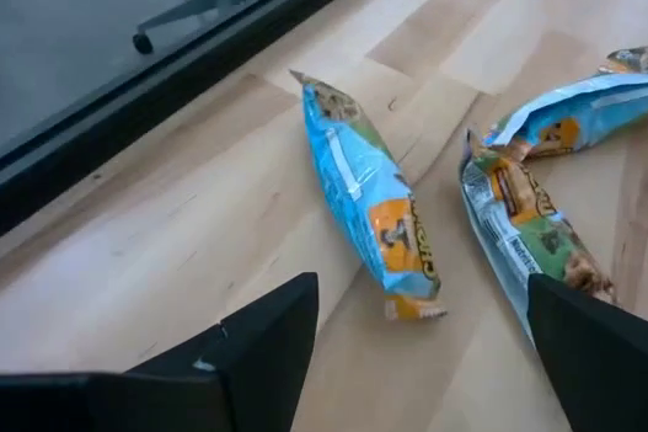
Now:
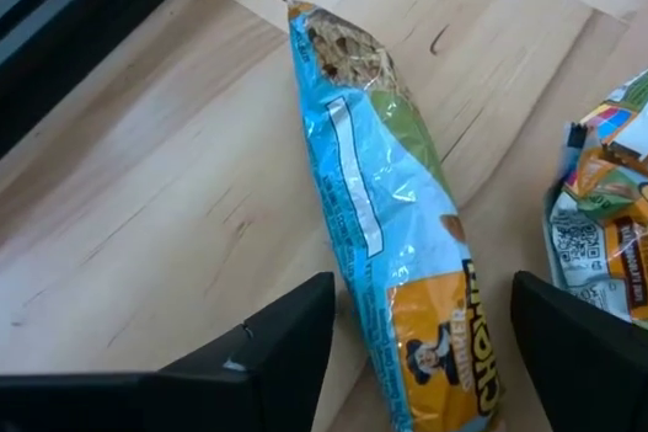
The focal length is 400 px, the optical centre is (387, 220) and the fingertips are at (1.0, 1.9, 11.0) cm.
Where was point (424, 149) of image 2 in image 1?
[383, 146]
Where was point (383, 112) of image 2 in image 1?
[358, 130]
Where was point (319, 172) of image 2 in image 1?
[319, 166]
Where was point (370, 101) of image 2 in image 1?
[350, 127]
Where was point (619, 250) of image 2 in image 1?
[498, 185]
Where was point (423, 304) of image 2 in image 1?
[387, 212]
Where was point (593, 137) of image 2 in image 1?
[482, 144]
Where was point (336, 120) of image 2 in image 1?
[330, 138]
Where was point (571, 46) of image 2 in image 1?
[468, 109]
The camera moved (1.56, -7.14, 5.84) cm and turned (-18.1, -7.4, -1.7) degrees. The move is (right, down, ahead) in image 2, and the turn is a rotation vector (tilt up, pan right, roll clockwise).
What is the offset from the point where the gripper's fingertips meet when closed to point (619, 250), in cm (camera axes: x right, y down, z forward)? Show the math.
In image 1: (498, 185)
Lens distortion: small
Corrected for the turn = (498, 185) rotated by (18.1, 7.4, 1.7) degrees = (572, 49)
Disparity in y = 49 − 250 = -201 px
Pixels from centre = 49 − 220 = -171 px
Depth = (focal length × move down − pixels from centre × move ahead) ÷ disparity = (400 × (-7.14) − (-171) × 5.84) ÷ (-201) = (-2856 − (-998.64)) ÷ (-201) = -1857.36 ÷ (-201) = 9.2 cm
Right of the camera = (x − centre x) × depth ÷ focal length = (619 − 387) × 9.2 ÷ 400 = 5.3 cm
Down from the camera = (y − centre y) × depth ÷ focal length = (250 − 220) × 9.2 ÷ 400 = 0.7 cm
From the fingertips = (right, down, depth) − fingertips = (5.3, 0.7, 9.2) − (1.0, 1.9, 11.0) = (4.3, -1.2, -1.8) cm
If I closed now, would that point be between the fingertips? maybe
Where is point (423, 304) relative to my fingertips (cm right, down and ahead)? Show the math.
In image 1: (387, 212)
Lens distortion: small
Corrected for the turn = (387, 212) rotated by (18.1, 7.4, 1.7) degrees = (443, 80)
Disparity in y = 80 − 304 = -224 px
Pixels from centre = 80 − 220 = -140 px
Depth = (focal length × move down − pixels from centre × move ahead) ÷ disparity = (400 × (-7.14) − (-140) × 5.84) ÷ (-224) = (-2856 − (-817.6)) ÷ (-224) = -2038.4 ÷ (-224) = 9.1 cm
Right of the camera = (x − centre x) × depth ÷ focal length = (423 − 387) × 9.1 ÷ 400 = 0.8 cm
Down from the camera = (y − centre y) × depth ÷ focal length = (304 − 220) × 9.1 ÷ 400 = 1.9 cm
From the fingertips = (right, down, depth) − fingertips = (0.8, 1.9, 9.1) − (1.0, 1.9, 11.0) = (-0.2, 0.0, -1.9) cm
If I closed now, would that point be between the fingertips? yes
